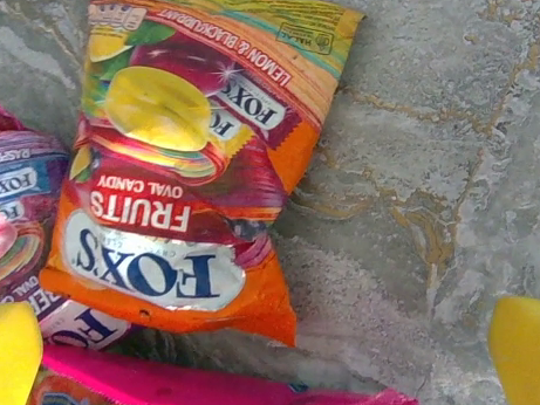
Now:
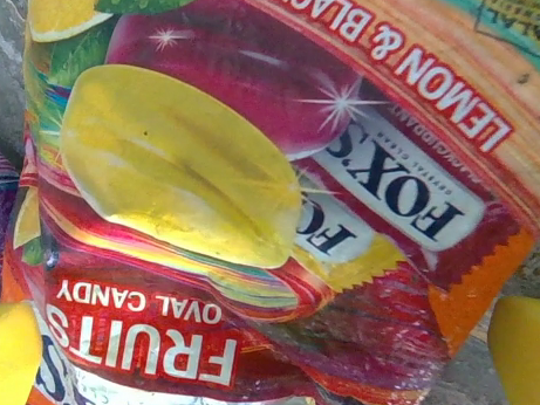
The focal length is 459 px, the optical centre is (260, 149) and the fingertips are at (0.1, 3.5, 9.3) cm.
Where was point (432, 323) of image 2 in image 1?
[272, 167]
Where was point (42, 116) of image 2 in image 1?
[95, 95]
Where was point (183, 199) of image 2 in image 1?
[161, 120]
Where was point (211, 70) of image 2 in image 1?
[174, 65]
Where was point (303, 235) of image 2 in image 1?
[212, 128]
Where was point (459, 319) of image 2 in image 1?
[284, 166]
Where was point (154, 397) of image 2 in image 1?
[146, 239]
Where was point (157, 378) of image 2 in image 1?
[148, 228]
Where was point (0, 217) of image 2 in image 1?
[58, 175]
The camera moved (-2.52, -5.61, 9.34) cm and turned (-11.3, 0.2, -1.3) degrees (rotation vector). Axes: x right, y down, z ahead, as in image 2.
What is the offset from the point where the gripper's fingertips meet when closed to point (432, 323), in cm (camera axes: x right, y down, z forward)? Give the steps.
In image 1: (272, 167)
Lens distortion: small
Corrected for the turn = (272, 167) rotated by (11.3, -0.2, 1.3) degrees = (271, 76)
Shift in y = 76 - 323 = -247 px
Pixels from centre = 76 - 149 = -73 px
Depth = (focal length × move down - pixels from centre × move ahead) / shift = (459 × (-5.61) - (-73) × 9.34) / (-247) = (-2574.99 - (-681.82)) / (-247) = -1893.17 / (-247) = 7.7 cm
Right of the camera = (x - centre x) × depth / focal length = (432 - 260) × 7.7 / 459 = 2.9 cm
Down from the camera = (y - centre y) × depth / focal length = (323 - 149) × 7.7 / 459 = 2.9 cm
Offset = (right, down, depth) - fingertips = (2.9, 2.9, 7.7) - (0.1, 3.5, 9.3) = (2.8, -0.6, -1.6) cm
Between the fingers? maybe
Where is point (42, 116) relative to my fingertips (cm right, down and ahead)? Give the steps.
In image 1: (95, 95)
Lens distortion: small
Corrected for the turn = (95, 95) rotated by (11.3, -0.2, 1.3) degrees = (88, -4)
Shift in y = -4 - 116 = -120 px
Pixels from centre = -4 - 149 = -153 px
Depth = (focal length × move down - pixels from centre × move ahead) / shift = (459 × (-5.61) - (-153) × 9.34) / (-120) = (-2574.99 - (-1429.02)) / (-120) = -1145.97 / (-120) = 9.5 cm
Right of the camera = (x - centre x) × depth / focal length = (42 - 260) × 9.5 / 459 = -4.5 cm
Down from the camera = (y - centre y) × depth / focal length = (116 - 149) × 9.5 / 459 = -0.7 cm
Offset = (right, down, depth) - fingertips = (-4.5, -0.7, 9.5) - (0.1, 3.5, 9.3) = (-4.6, -4.2, 0.2) cm
Between the fingers? no
